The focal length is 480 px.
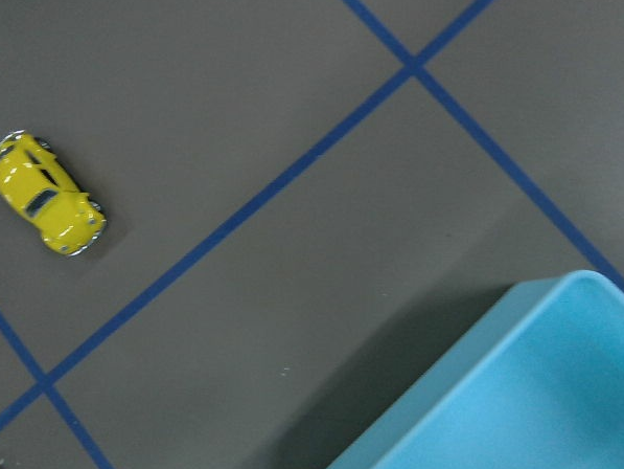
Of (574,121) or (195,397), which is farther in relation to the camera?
(195,397)

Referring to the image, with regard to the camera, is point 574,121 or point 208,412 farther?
point 208,412

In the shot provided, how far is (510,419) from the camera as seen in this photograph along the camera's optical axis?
0.352 meters

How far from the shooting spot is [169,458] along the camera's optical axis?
0.385 metres

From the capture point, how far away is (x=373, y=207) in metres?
0.373

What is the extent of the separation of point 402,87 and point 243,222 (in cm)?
16.4

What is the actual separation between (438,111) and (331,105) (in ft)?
0.270

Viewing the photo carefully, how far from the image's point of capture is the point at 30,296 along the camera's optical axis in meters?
0.406

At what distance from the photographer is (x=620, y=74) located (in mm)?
352

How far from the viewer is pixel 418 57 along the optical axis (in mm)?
371

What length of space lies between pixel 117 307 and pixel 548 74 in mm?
383

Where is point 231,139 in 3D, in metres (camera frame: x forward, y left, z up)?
(0.390, 0.065, 0.077)

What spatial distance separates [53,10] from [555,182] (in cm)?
43.6

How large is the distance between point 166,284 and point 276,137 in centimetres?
14.8

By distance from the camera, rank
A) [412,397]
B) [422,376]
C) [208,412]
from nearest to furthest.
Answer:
1. [412,397]
2. [422,376]
3. [208,412]

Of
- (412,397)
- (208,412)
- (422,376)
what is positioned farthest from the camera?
(208,412)

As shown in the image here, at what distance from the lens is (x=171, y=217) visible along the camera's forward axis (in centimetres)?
39.3

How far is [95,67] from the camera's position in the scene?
0.406 meters

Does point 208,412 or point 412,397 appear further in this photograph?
point 208,412

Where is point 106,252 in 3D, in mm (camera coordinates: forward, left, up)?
(399, 171, -15)

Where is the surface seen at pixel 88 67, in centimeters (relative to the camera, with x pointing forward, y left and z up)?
(40.6, 19.0, 14.2)

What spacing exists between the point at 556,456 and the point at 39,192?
43.6cm

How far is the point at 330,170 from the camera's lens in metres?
0.379
